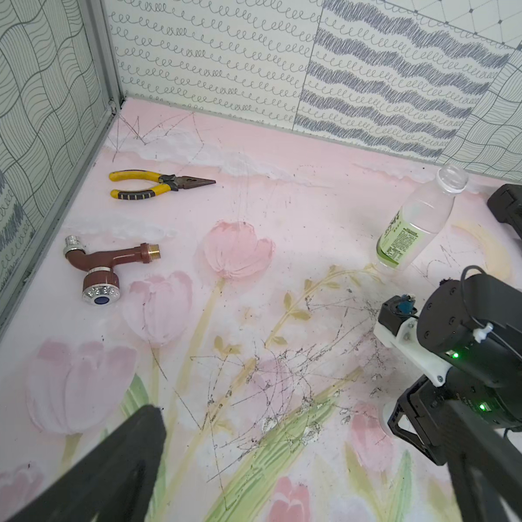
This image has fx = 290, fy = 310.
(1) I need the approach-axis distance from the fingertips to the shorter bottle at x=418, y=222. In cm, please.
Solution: 33.6cm
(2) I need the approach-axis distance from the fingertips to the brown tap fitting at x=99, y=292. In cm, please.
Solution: 22.9cm
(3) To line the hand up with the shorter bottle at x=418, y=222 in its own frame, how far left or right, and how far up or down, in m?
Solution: right by 0.170m and down by 0.065m
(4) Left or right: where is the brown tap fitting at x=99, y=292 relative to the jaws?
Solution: left
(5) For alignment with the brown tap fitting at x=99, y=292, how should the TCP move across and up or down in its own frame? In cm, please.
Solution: left by 24.0cm and down by 10.8cm
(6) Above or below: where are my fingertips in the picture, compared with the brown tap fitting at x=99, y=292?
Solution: below
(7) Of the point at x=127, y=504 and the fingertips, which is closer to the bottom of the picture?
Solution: the point at x=127, y=504
